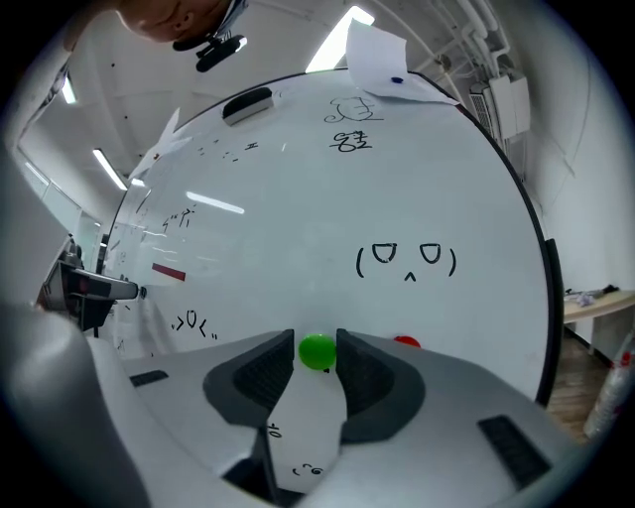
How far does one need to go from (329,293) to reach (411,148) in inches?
7.62

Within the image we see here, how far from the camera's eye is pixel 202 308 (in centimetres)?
13.2

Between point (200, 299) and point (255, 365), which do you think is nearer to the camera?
point (255, 365)

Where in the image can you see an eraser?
[248,105]

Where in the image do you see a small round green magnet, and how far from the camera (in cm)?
(317, 351), 10.4 cm

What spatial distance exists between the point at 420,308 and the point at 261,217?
0.167 meters

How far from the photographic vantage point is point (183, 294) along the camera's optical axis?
0.141m

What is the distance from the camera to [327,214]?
135 millimetres

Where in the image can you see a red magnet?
(408,341)

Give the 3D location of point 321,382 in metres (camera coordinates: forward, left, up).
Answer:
(0.100, -0.004, -0.103)

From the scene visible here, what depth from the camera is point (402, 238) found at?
11.8 centimetres

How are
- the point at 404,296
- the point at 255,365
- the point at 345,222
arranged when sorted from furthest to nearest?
the point at 345,222 > the point at 404,296 > the point at 255,365

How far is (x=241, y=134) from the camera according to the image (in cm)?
20.7

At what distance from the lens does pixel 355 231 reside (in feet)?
0.414

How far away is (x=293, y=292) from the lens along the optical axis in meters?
0.122

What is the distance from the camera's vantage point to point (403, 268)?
0.366 feet

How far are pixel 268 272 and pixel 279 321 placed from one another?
0.145 feet

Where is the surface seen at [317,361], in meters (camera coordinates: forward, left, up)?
(0.104, 0.000, -0.084)

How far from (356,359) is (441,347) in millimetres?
79
